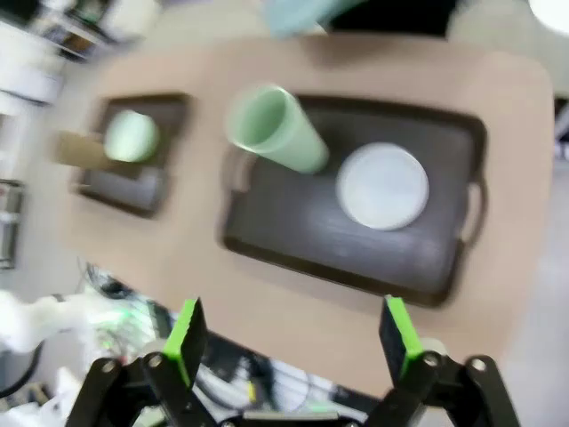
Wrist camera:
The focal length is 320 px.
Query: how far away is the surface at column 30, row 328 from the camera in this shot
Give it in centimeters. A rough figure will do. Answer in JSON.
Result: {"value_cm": 58}
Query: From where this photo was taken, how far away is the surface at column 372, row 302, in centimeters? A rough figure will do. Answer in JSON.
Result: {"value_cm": 46}
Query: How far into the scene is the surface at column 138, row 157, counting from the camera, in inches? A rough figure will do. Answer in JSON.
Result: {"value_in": 26}
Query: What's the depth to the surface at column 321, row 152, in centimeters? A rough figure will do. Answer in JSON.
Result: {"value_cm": 49}
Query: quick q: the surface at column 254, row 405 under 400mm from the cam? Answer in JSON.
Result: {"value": false}
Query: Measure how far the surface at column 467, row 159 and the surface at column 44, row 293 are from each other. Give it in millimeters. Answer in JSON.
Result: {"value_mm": 3233}
